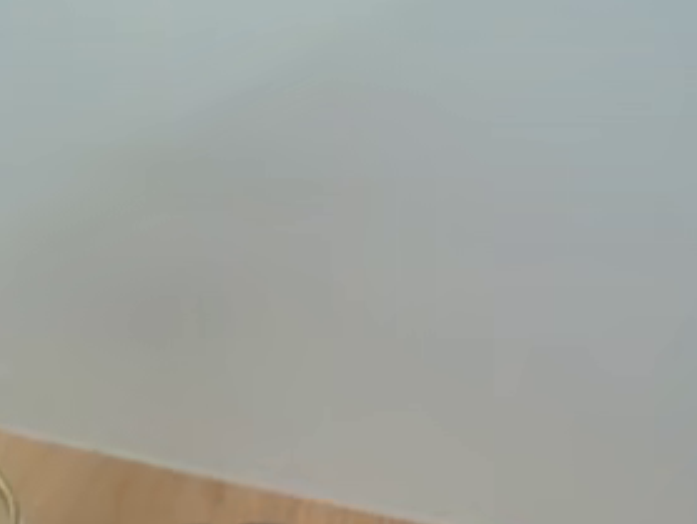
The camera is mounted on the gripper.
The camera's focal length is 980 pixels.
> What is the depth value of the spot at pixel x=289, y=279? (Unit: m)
It's about 0.507 meters away.
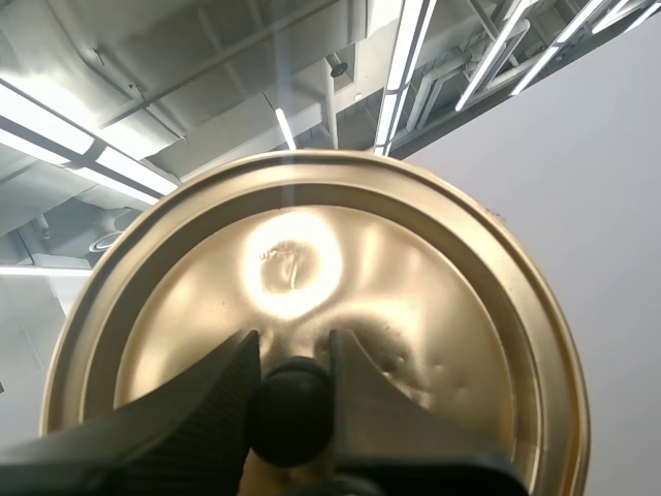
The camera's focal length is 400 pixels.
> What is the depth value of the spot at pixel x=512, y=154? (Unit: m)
It's about 0.539 meters away.
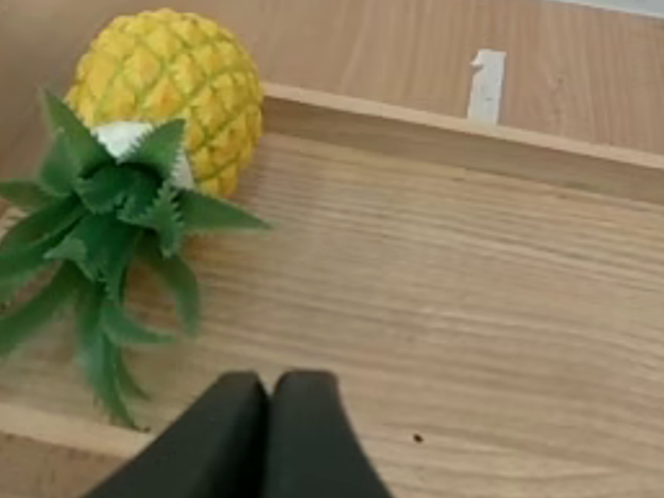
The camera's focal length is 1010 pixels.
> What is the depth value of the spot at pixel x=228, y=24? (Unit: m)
It's about 0.424 meters away.
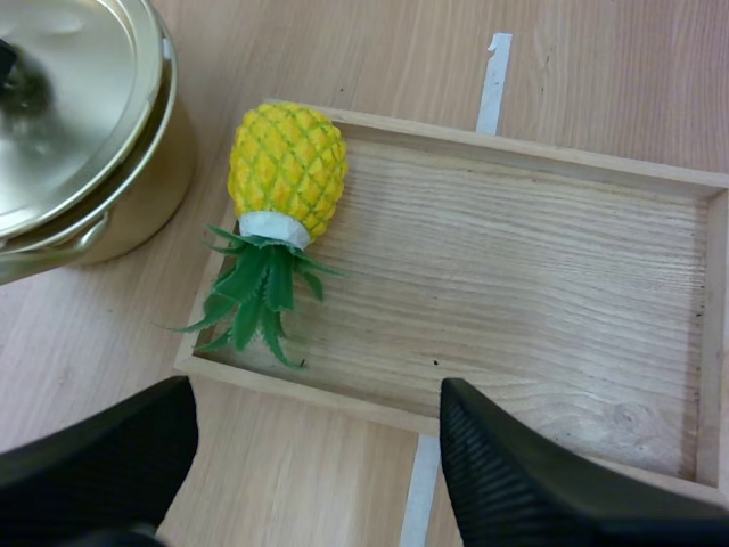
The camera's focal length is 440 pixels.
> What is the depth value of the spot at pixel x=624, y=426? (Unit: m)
It's about 0.210 meters away.
